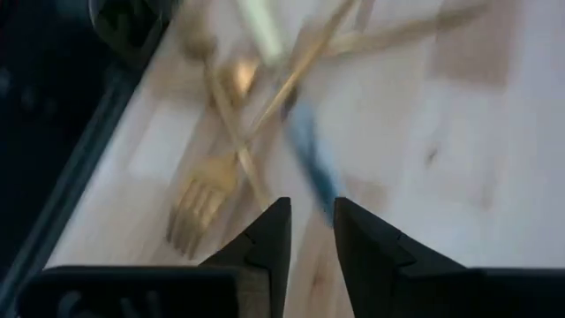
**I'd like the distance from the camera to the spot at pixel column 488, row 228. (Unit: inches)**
5.8 inches.

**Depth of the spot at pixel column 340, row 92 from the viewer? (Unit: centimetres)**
18.4 centimetres.

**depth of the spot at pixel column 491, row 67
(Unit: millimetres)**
175 millimetres.

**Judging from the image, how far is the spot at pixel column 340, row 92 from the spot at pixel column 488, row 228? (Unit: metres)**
0.112 metres.

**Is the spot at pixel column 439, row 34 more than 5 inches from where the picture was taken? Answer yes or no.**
Yes.

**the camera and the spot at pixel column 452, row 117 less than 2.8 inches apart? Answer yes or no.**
No.

